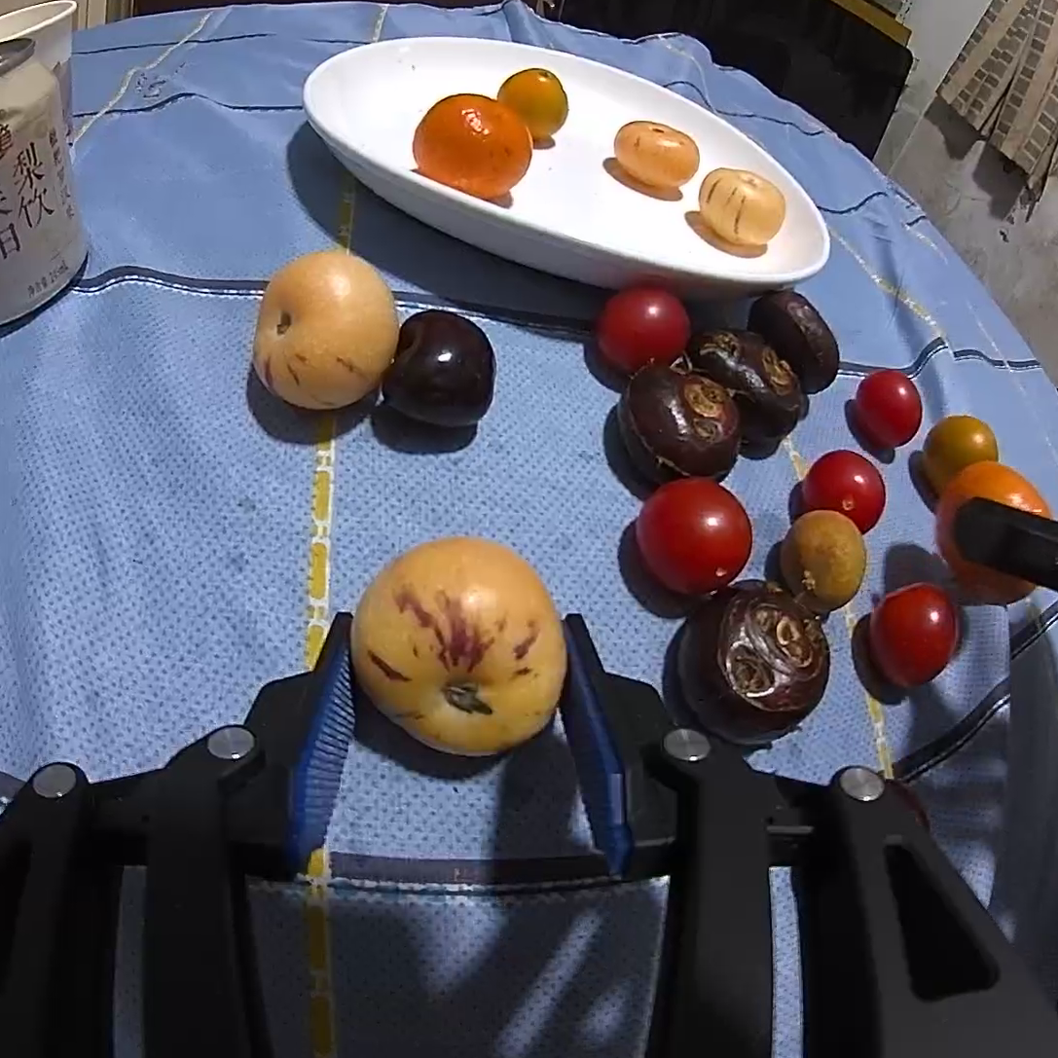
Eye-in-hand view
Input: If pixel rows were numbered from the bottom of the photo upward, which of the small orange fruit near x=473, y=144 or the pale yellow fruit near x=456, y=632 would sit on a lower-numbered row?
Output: The pale yellow fruit.
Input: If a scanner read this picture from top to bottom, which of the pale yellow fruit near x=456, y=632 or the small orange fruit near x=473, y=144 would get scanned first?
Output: The small orange fruit.
